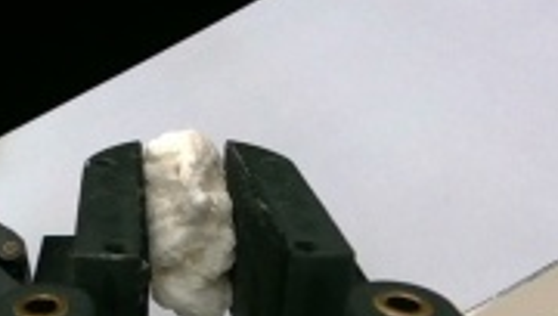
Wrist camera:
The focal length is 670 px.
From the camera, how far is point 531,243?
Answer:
Approximately 10.8 in.
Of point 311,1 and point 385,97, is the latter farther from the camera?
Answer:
Nope.
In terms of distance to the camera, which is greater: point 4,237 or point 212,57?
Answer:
Point 212,57.
